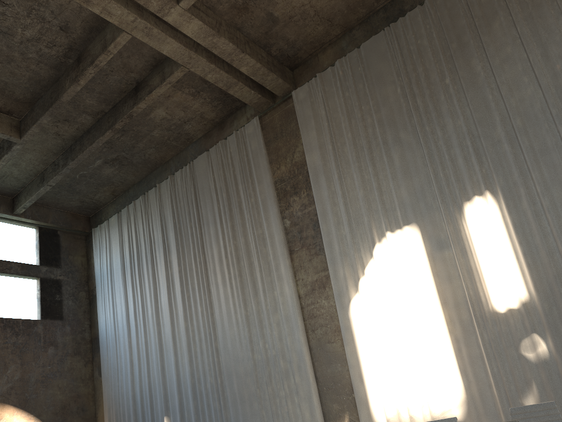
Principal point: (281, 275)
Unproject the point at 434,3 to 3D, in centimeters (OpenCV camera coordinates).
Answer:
(299, -533, 942)

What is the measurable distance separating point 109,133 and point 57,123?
4.59ft

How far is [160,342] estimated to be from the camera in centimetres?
1332

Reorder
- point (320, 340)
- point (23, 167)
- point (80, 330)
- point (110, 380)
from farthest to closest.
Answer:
point (80, 330) > point (110, 380) > point (23, 167) > point (320, 340)

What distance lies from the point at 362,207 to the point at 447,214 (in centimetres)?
176

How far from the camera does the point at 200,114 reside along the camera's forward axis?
12710 millimetres

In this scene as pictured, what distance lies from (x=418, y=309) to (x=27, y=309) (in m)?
37.5

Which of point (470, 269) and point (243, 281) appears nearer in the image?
point (470, 269)

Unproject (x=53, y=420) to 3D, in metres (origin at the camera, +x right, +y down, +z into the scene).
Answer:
(-6.63, 4.18, 14.06)

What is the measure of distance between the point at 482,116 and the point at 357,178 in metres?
2.59

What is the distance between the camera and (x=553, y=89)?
7902 mm

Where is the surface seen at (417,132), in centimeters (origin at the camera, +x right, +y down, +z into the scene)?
(264, -278, 932)

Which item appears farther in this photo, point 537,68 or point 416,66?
point 416,66

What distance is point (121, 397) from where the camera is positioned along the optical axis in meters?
14.1

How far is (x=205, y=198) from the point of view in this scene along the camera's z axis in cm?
1294

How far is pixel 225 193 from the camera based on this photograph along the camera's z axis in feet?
40.7

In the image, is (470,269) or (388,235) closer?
(470,269)

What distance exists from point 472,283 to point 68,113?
1006cm

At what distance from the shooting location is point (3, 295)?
38.1m

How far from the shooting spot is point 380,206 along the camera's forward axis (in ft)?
31.2

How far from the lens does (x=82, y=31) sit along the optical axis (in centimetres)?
964

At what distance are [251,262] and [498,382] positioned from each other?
604cm

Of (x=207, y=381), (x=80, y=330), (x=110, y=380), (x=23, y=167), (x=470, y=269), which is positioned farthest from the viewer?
(x=80, y=330)
